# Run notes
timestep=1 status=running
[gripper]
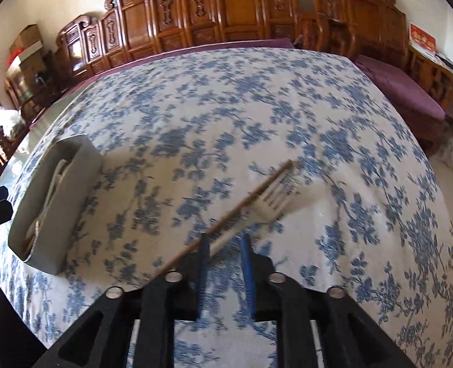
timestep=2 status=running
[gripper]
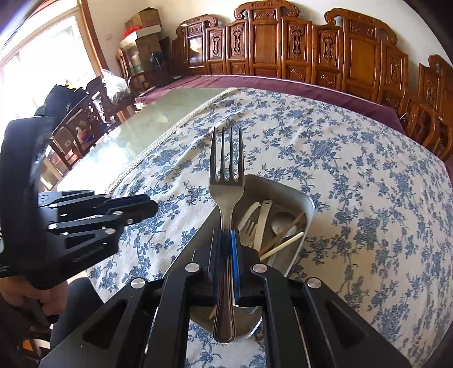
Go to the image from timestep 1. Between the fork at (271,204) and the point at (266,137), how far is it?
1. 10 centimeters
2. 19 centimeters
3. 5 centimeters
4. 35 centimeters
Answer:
1. 10 centimeters
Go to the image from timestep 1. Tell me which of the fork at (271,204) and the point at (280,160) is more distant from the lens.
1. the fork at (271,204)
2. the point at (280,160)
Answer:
2. the point at (280,160)
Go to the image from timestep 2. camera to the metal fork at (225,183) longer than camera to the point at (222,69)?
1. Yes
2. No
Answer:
2. No
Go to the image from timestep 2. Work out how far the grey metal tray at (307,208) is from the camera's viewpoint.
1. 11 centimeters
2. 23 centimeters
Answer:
2. 23 centimeters
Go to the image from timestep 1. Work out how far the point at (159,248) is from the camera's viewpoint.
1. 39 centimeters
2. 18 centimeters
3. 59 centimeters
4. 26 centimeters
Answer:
2. 18 centimeters
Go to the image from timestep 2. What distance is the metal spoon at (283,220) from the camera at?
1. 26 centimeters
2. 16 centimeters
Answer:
1. 26 centimeters
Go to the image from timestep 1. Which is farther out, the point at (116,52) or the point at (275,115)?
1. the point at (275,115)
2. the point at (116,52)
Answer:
2. the point at (116,52)
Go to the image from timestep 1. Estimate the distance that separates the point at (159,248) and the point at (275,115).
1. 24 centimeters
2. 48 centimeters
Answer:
1. 24 centimeters
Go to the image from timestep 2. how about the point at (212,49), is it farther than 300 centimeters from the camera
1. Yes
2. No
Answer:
2. No
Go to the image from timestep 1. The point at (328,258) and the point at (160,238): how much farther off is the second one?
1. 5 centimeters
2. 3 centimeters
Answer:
2. 3 centimeters
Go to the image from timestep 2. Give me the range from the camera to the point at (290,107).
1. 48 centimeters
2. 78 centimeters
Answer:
1. 48 centimeters
